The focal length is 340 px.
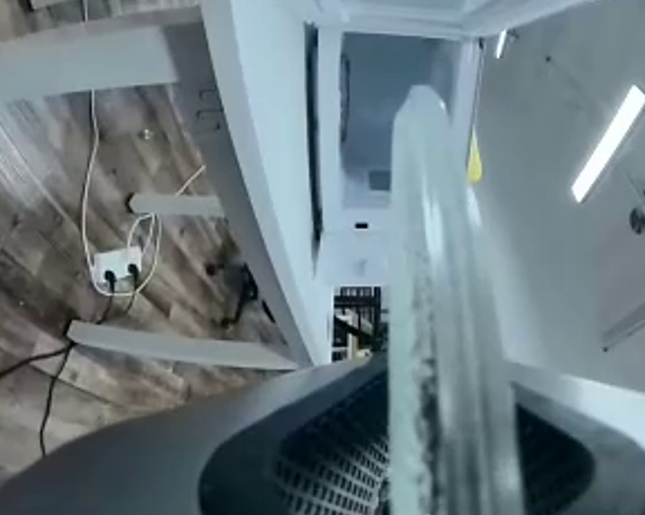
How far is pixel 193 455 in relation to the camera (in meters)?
0.07

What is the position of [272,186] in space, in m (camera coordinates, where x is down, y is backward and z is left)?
(-0.067, -0.331, 0.050)

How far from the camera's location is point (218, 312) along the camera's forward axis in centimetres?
195.1

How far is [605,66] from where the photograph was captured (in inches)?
93.22

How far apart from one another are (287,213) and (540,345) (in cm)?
359.9

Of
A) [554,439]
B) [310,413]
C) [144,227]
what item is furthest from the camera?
[144,227]

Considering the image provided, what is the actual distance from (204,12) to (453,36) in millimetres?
332

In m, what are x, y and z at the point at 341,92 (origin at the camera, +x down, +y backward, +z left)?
(-0.230, -0.442, -0.018)

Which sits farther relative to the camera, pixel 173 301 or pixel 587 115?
pixel 587 115

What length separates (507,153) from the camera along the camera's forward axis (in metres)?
3.94

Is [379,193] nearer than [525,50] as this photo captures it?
Yes

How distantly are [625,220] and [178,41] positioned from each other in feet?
11.83

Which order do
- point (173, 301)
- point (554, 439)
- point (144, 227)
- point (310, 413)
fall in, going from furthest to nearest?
point (173, 301), point (144, 227), point (310, 413), point (554, 439)

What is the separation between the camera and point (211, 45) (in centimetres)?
20.7

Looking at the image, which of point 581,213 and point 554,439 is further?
point 581,213

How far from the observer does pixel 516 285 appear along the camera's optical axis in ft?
10.61

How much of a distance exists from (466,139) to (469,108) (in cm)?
4.9

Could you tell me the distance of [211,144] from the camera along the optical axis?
0.994 ft

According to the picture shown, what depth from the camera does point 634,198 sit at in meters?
2.20

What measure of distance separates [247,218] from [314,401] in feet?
1.03

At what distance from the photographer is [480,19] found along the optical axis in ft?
0.89

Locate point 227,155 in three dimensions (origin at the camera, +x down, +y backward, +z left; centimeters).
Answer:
(-9.1, -31.1, 9.1)

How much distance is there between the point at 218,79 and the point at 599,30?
14.464ft
